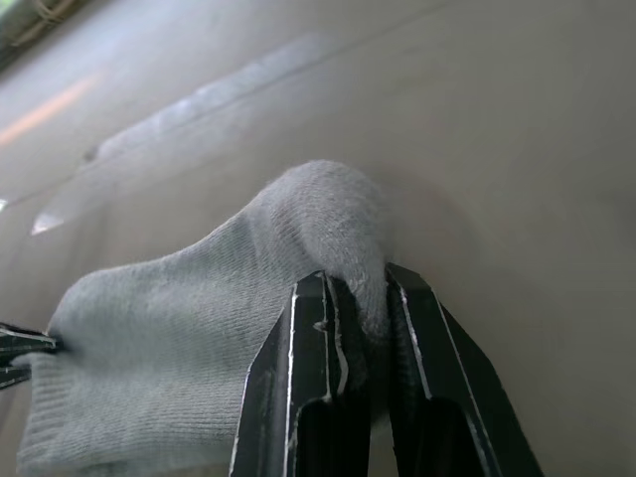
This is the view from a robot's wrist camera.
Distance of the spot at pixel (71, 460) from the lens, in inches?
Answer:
5.2
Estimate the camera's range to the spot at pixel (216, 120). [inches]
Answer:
7.9
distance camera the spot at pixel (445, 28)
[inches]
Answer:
5.6
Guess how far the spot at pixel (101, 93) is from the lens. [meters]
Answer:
0.299
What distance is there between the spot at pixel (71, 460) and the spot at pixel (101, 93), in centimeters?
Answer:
26.5
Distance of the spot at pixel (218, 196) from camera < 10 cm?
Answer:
No
